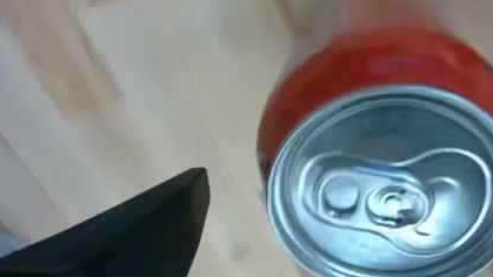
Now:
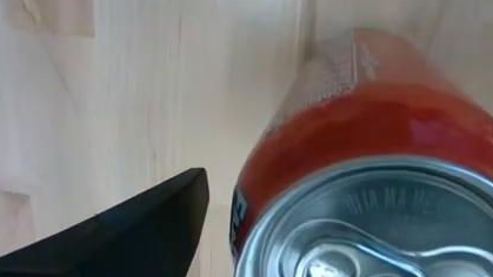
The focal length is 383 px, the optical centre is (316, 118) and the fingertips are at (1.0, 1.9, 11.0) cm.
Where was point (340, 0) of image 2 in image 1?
out of view
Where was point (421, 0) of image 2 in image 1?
out of view
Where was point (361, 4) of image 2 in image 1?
out of view
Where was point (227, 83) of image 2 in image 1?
[241, 83]
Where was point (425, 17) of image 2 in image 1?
out of view
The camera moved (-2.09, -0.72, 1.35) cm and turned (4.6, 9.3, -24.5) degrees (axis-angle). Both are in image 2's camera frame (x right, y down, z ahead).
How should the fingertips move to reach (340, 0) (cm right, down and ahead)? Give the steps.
Same point in image 1: out of view, so can't triangulate
Depth: about 16.5 cm
Right of the camera = (x - centre x) * depth / focal length = (340 - 316) * 16.5 / 383 = 1.0 cm
Down from the camera = (y - centre y) * depth / focal length = (0 - 118) * 16.5 / 383 = -5.1 cm
Offset = (right, down, depth) - fingertips = (1.0, -5.1, 16.5) - (1.0, 1.9, 11.0) = (0.0, -7.0, 5.5) cm
Is that point where the fingertips would close? no
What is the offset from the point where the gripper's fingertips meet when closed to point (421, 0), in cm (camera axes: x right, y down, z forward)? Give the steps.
Same point in image 1: out of view, so can't triangulate
Depth: about 16.2 cm
Right of the camera = (x - centre x) * depth / focal length = (421 - 316) * 16.2 / 383 = 4.4 cm
Down from the camera = (y - centre y) * depth / focal length = (0 - 118) * 16.2 / 383 = -5.0 cm
Offset = (right, down, depth) - fingertips = (4.4, -5.0, 16.2) - (1.0, 1.9, 11.0) = (3.4, -6.9, 5.2) cm
Is that point where the fingertips would close? no
